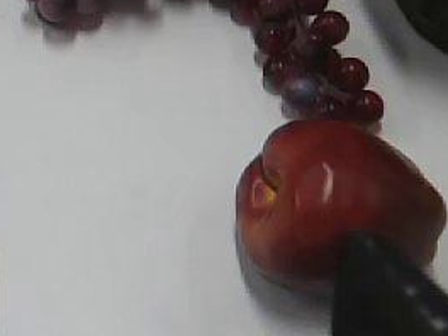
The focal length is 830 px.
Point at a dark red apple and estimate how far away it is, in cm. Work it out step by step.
Position in the image: (340, 197)
Edge pixels: (236, 206), (443, 206)
Size in pixels = 443 - 236 = 207 px
Real size ≈ 8.5 cm
Distance = focal length × real size / size in pixels = 830 × 8.5 / 207 = 34.1 cm
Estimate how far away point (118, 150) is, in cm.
41.1
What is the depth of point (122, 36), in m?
0.46
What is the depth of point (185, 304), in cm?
36.1
